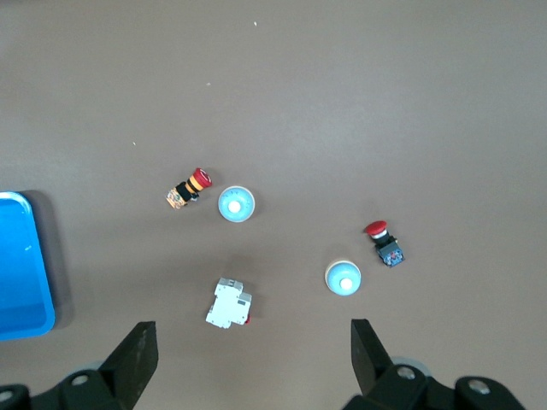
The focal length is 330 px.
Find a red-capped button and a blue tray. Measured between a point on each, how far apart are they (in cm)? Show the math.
Red-capped button: at (377, 226), depth ≈ 56.7 cm
Blue tray: at (27, 313), depth ≈ 61.4 cm
Gap in the image plane ≈ 66.1 cm
Depth gap = 61.4 - 56.7 = 4.7 cm
Total distance = √(gap in the image plane² + depth gap²) = √(66.1² + 4.7²) = 66.3 cm
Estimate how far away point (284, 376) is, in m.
0.632
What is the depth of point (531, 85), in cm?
56.2
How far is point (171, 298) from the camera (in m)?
0.614
